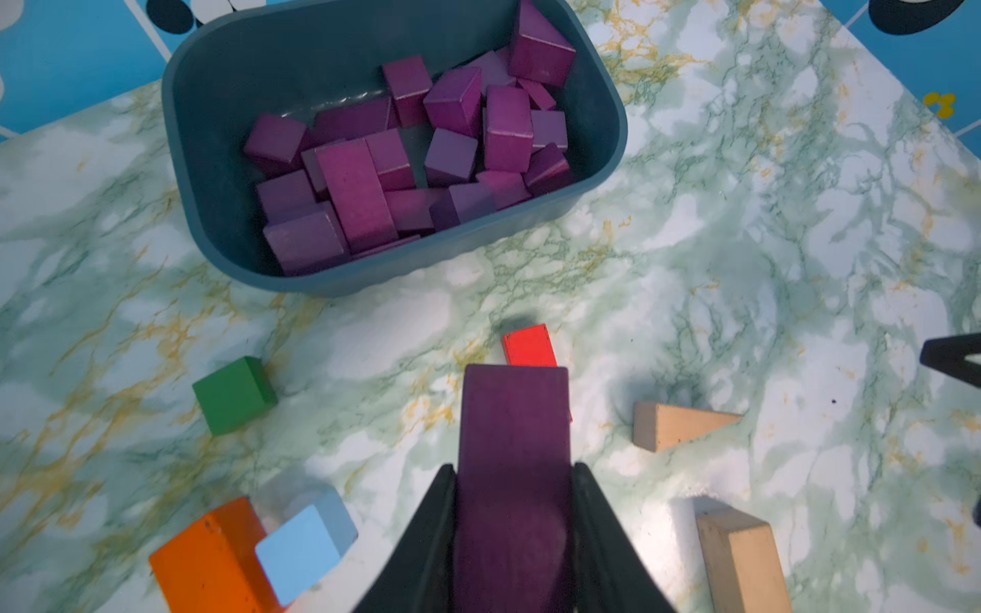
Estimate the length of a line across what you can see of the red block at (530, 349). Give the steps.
Physical size ≈ 3.0 cm
Edge pixels: (506, 357), (551, 344)
Apparent size = √((551 - 506)² + (357 - 344)²) = 47 px
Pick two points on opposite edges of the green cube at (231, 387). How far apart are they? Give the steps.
Physical size ≈ 3.2 cm
Edge pixels: (221, 368), (249, 421)
Apparent size = √((249 - 221)² + (421 - 368)²) = 60 px
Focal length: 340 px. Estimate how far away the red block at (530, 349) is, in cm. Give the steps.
Depth = focal length · physical size / apparent size = 340 · 3.0 / 47 = 21.7 cm
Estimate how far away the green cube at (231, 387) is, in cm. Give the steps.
Depth = focal length · physical size / apparent size = 340 · 3.2 / 60 = 18.1 cm
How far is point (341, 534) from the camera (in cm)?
17.8
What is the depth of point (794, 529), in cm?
22.8
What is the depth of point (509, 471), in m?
0.09
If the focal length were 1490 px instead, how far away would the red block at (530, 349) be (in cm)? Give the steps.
Depth = focal length · physical size / apparent size = 1490 · 3.0 / 47 = 95.1 cm
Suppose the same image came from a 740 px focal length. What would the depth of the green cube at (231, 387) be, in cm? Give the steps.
Depth = focal length · physical size / apparent size = 740 · 3.2 / 60 = 39.5 cm
